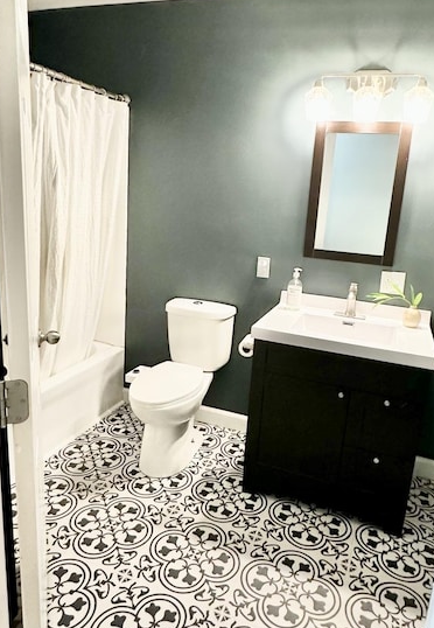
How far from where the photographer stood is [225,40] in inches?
95.1

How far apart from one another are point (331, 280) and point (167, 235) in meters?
1.00

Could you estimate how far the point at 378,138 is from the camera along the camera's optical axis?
222 cm

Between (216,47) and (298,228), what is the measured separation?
3.37 ft

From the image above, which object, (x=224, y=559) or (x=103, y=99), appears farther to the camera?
(x=103, y=99)

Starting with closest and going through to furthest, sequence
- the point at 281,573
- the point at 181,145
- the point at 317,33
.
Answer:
1. the point at 281,573
2. the point at 317,33
3. the point at 181,145

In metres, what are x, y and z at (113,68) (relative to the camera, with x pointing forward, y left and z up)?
(2.68, 0.58, 1.39)

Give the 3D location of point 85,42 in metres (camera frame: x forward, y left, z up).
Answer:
(2.70, 0.74, 1.54)

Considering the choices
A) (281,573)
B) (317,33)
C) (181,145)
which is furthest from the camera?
(181,145)

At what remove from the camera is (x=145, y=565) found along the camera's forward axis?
1.78 meters

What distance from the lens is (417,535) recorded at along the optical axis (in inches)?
78.2

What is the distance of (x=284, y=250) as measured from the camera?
249 centimetres

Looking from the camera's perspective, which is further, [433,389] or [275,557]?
[433,389]

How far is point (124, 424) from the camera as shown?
9.31 feet

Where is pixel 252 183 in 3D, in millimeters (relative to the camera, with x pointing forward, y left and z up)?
(2499, -196, 697)

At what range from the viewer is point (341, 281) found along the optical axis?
2389 mm

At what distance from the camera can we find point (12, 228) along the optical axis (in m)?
0.82

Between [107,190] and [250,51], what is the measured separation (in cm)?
108

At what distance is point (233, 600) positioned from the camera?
165cm

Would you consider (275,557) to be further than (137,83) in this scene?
No

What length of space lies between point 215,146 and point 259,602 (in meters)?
2.16

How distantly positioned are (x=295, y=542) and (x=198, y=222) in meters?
1.71

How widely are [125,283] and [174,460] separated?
117 cm
